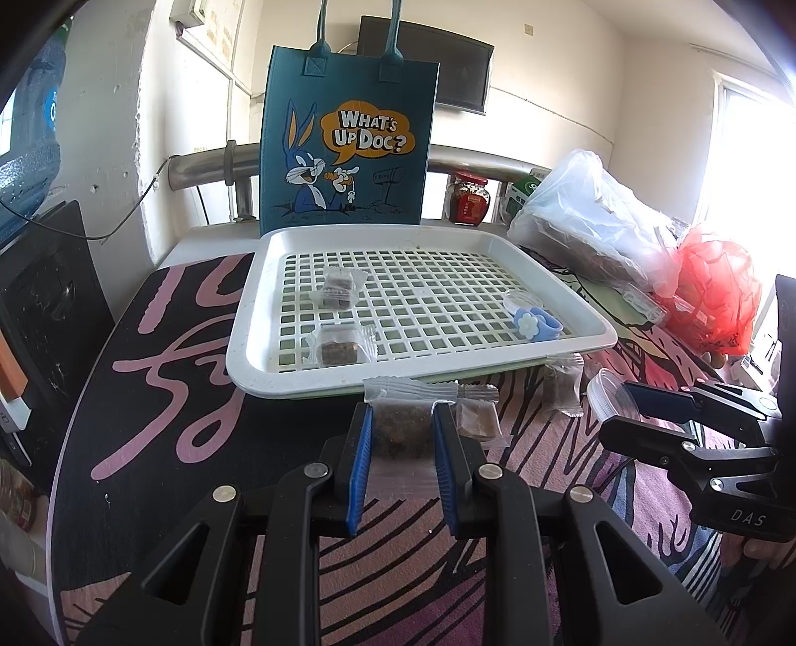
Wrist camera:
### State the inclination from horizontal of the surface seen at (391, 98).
87 deg

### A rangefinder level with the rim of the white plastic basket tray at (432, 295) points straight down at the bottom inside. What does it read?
2.7 cm

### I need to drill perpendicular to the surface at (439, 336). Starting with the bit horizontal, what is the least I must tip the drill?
87 deg

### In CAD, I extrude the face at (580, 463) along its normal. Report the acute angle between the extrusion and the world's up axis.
0 deg

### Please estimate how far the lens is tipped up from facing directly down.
55 deg

